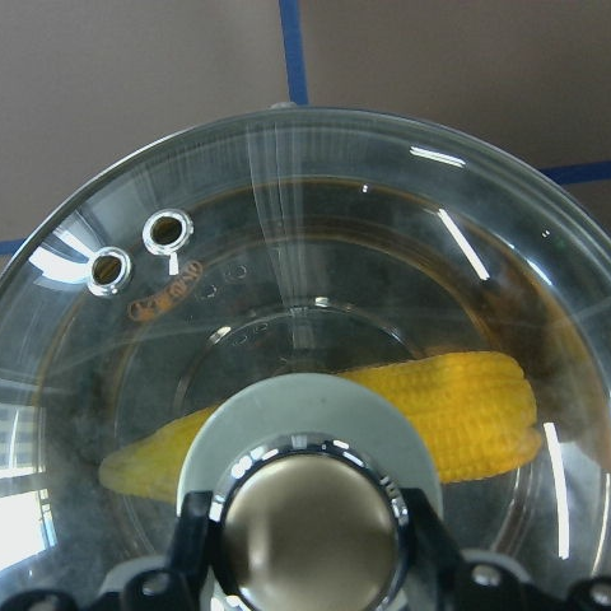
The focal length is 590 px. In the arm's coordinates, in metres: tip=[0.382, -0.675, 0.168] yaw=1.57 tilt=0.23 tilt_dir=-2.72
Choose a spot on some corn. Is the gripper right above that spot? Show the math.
Corn: at (469, 404)
Where the gripper would land: (303, 522)
Error right in the picture ≈ 0.059 m
Error up in the picture ≈ 0.028 m
Picture right, in the arm's axes = (cos(yaw), sin(yaw)) = (cos(1.57), sin(1.57)) = (0.001, 1.000)
Picture up, in the arm's axes = (-sin(yaw), cos(yaw)) = (-1.000, 0.001)
Move = error right × picture right + error up × picture up = 0.059 × (0.001, 1.000) + 0.028 × (-1.000, 0.001) = (-0.028, 0.059) m
Target = tip + move = (0.382, -0.675) + (-0.028, 0.059) = (0.354, -0.616) m
Length of the move = √((-0.028)² + 0.059²) = 0.065 m
Lined up (within 0.02 m)? 0.065 ≥ 0.02, so no
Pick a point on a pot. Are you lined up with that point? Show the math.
Pot: at (260, 247)
Where the gripper would land: (303, 522)
Error right in the picture ≈ -0.015 m
Error up in the picture ≈ 0.088 m
Picture right, in the arm's axes = (cos(yaw), sin(yaw)) = (cos(1.57), sin(1.57)) = (0.001, 1.000)
Picture up, in the arm's axes = (-sin(yaw), cos(yaw)) = (-1.000, 0.001)
Move = error right × picture right + error up × picture up = -0.015 × (0.001, 1.000) + 0.088 × (-1.000, 0.001) = (-0.088, -0.015) m
Target = tip + move = (0.382, -0.675) + (-0.088, -0.015) = (0.294, -0.690) m
Length of the move = √((-0.088)² + (-0.015)²) = 0.089 m
Lined up (within 0.02 m)? 0.089 ≥ 0.02, so no
